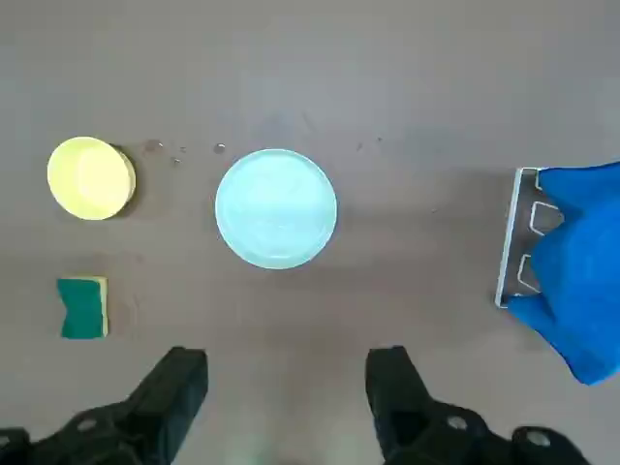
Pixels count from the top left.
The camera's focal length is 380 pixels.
**Question:** Mirror this picture across its horizontal midline: is the small yellow dish located at (91, 176) now right or left of centre?
**Answer:** Left.

**Question:** Which of the sponge located at (82, 293) or the pale mint IKEA plate located at (276, 207) would need the larger backdrop to be photographed in full?
**Answer:** The pale mint IKEA plate.

**Question:** Is a small cleared corner of the counter enough for the pale mint IKEA plate located at (276, 207) if it's enough for the sponge located at (82, 293)?
**Answer:** No.

**Question:** The sponge located at (82, 293) lands on which side, right or left, if the image is flipped side-to-side?
**Answer:** Right.

